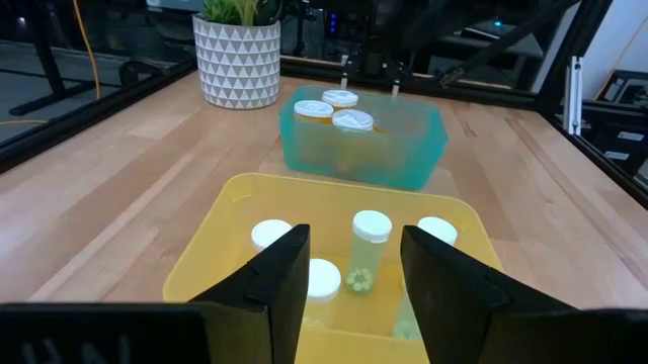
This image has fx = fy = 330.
The point at column 122, row 65 is at a depth of 57.6 centimetres.
The distance between the lens and the point at column 24, row 38 is 326.9 centimetres.
The Euclidean distance from the point at column 58, row 128 to the point at column 122, row 65 measures 23.0 centimetres.
